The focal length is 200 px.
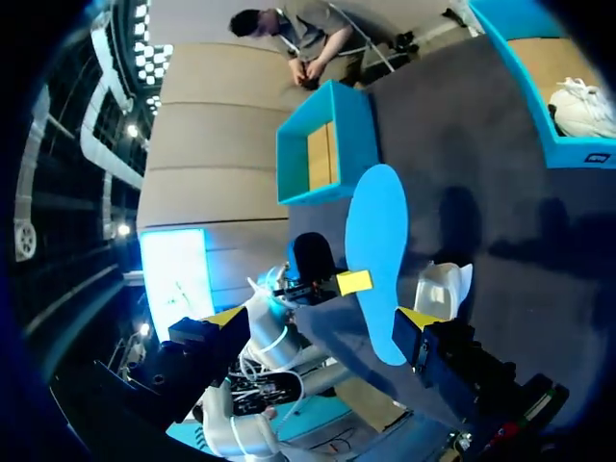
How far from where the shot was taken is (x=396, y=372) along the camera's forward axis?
472 mm

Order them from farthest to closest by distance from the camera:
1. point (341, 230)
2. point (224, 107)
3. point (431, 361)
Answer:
1. point (224, 107)
2. point (341, 230)
3. point (431, 361)

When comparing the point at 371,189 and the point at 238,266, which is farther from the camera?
the point at 238,266

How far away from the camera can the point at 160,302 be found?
1.300 metres

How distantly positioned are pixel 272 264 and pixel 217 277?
611mm

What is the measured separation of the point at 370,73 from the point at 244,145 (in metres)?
1.541

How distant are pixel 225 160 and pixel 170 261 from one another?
1.195 metres

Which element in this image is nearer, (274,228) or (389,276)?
(389,276)

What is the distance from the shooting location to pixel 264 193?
207.0 cm

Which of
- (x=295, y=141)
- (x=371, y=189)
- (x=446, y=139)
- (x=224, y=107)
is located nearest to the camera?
(x=371, y=189)

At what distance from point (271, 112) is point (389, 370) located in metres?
2.671

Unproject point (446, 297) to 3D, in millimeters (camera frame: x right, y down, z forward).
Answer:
(247, 121, 335)

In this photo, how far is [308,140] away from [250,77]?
6.243 ft

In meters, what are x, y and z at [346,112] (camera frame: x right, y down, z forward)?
(0.062, -0.310, 0.433)

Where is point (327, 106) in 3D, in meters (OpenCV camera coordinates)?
(0.018, -0.409, 0.542)

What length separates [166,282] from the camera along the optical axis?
4.478 feet

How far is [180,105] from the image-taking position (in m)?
1.500

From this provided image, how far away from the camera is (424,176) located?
0.391 meters

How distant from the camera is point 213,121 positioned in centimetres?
176.1

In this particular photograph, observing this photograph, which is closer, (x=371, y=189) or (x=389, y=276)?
(x=389, y=276)

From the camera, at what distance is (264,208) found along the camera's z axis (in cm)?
202.6

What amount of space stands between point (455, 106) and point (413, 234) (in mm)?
313

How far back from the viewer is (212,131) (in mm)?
1776
